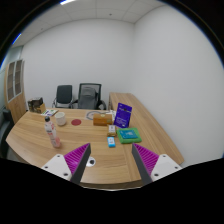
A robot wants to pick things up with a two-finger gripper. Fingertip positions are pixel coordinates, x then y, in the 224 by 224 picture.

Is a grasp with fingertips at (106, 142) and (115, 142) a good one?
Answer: Yes

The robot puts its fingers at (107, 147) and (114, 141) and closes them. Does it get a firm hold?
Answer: No

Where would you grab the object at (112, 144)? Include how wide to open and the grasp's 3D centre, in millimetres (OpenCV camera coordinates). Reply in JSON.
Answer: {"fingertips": [[105, 139], [117, 145]], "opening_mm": 89, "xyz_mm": [-5, 202, 552]}

